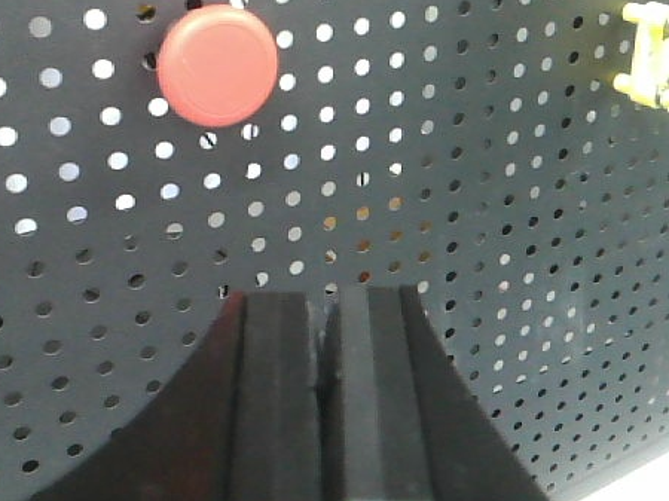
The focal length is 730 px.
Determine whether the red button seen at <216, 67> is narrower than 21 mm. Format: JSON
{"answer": false}
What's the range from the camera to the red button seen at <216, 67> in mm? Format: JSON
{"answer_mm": 225}
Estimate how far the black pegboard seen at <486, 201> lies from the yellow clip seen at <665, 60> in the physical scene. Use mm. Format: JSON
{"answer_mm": 94}
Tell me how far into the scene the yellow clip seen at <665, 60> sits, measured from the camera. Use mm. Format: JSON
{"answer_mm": 307}
